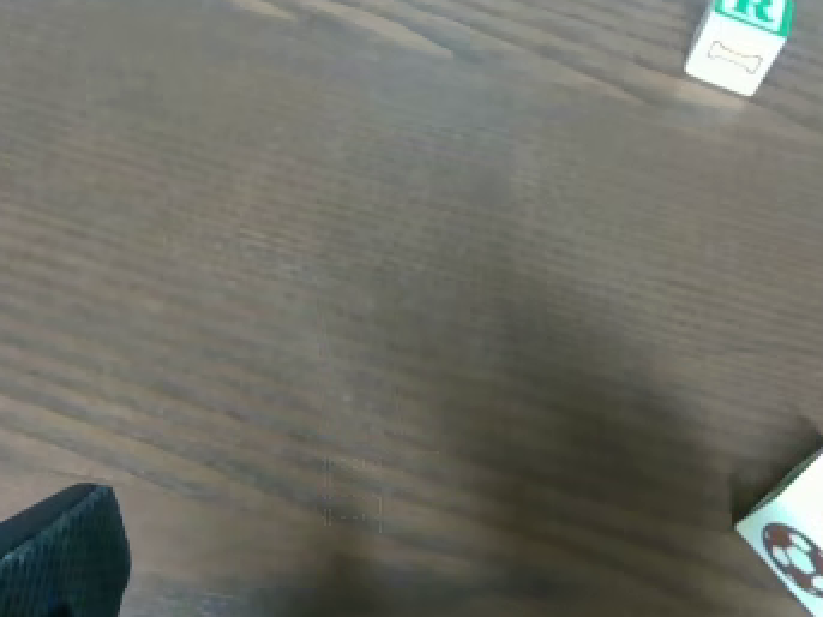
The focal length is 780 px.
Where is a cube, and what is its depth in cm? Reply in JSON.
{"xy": [745, 25], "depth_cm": 28.8}
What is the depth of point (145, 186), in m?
0.243
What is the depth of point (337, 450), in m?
0.205
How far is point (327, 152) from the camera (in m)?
0.262
